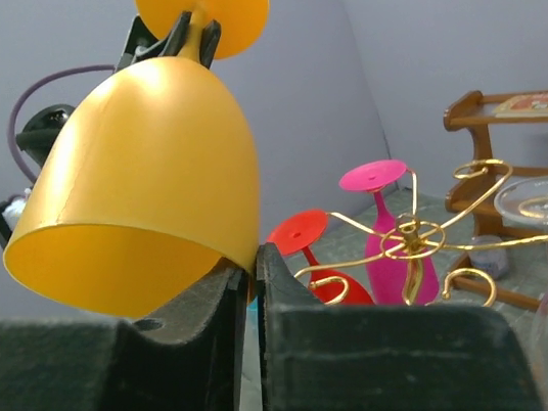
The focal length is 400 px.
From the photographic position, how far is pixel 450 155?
931 mm

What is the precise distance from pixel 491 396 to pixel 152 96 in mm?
131

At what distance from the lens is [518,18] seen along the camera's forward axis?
0.65m

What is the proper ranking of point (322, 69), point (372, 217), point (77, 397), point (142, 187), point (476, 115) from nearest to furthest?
point (77, 397) → point (142, 187) → point (476, 115) → point (322, 69) → point (372, 217)

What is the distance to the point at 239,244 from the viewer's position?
131mm

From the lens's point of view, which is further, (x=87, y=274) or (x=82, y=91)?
(x=82, y=91)

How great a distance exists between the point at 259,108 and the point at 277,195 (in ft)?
0.70

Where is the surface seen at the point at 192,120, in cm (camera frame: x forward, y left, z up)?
(13.5, 2.8, 2.9)

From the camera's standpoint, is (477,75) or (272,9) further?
(272,9)

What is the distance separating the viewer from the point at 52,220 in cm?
11.3

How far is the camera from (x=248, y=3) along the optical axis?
0.23 metres

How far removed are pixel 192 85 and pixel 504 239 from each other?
801 mm

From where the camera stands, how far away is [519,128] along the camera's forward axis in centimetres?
75.3

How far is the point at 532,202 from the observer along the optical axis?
304 mm

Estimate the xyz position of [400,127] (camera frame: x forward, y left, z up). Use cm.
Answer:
(103.0, -32.4, 20.1)

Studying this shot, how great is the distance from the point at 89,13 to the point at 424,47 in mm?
671

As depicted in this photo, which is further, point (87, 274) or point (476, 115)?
point (476, 115)

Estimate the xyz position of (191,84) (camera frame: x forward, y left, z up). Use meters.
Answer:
(0.146, 0.030, 0.044)

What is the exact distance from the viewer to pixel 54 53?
725 mm

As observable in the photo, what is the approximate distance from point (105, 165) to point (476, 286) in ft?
2.32

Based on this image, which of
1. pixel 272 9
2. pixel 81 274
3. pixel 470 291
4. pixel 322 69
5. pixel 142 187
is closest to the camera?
pixel 142 187

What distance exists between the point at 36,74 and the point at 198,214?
766mm

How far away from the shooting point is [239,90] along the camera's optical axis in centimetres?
89.3
